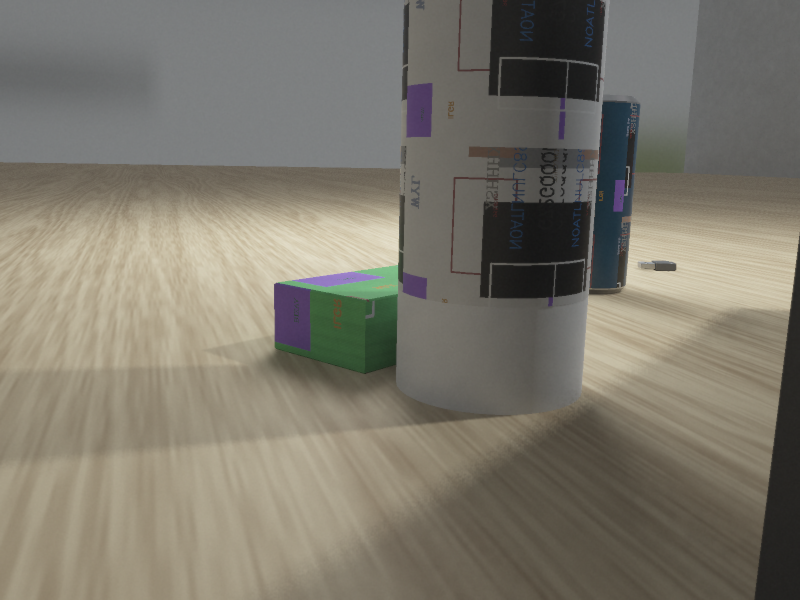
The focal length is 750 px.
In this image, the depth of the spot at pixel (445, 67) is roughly 0.258 m.
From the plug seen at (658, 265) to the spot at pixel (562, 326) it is 0.395 m.
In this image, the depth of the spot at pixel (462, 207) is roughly 0.262 m.
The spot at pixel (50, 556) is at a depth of 0.172 m.
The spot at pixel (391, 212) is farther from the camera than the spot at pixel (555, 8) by 0.960 m.
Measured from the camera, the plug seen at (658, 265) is 0.634 m away.
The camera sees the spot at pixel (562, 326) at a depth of 0.275 m.
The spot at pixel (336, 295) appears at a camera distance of 0.324 m.
